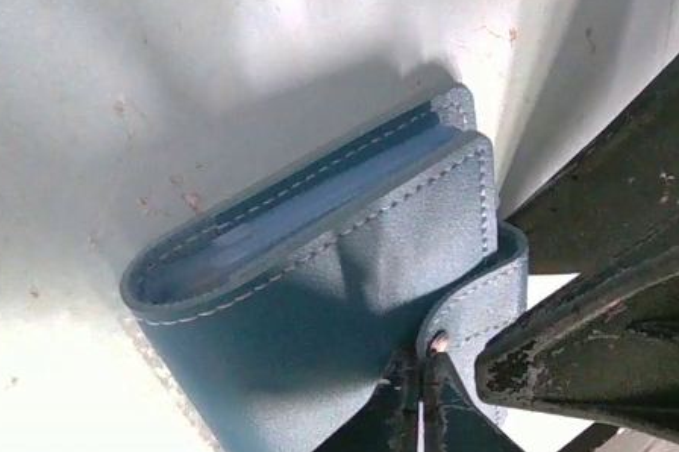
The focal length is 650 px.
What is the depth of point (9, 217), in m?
0.097
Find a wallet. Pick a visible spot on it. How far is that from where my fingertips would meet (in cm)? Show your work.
Where the fingertips would meet: pixel (423, 366), depth ≈ 14.9 cm
Wallet: pixel (356, 260), depth ≈ 12.0 cm
Forward = object depth - fingertip depth = 12.0 - 14.9 = -2.9 cm
Right of the fingertips ≈ -1.2 cm
Down from the fingertips ≈ -2.3 cm
Straight-line distance = √(forward² + right² + down²) = √((-2.9)² + (-1.2)² + (-2.3)²) = 3.9 cm
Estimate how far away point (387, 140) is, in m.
0.128
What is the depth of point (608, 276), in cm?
11.2
